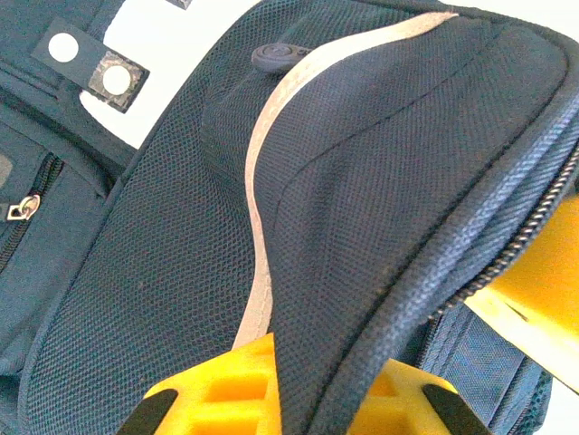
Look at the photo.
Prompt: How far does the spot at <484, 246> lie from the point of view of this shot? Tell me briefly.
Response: The spot at <484, 246> sits about 57 mm away.

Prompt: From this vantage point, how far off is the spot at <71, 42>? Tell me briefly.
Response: Close to 184 mm.

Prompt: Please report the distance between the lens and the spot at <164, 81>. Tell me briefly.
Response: 179 mm from the camera.

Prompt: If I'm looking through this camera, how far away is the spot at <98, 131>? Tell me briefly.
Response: 184 mm.

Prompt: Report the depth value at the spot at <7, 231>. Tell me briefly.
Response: It's about 186 mm away.

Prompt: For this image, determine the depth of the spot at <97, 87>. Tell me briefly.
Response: That's 183 mm.

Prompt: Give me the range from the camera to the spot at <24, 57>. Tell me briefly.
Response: Close to 186 mm.

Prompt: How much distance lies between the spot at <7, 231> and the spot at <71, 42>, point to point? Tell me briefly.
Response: roughly 106 mm

